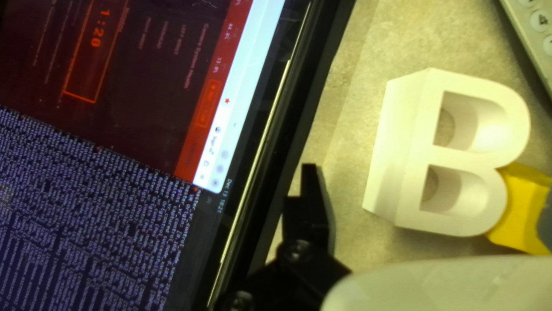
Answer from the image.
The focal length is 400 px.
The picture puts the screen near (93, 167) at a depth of 8.2 inches.
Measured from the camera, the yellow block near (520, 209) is 6.8 inches away.
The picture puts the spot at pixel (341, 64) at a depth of 7.9 inches.
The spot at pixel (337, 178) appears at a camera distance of 7.9 inches.
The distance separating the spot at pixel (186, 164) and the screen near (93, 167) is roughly 2.3 inches.
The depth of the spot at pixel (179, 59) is 7.8 inches.
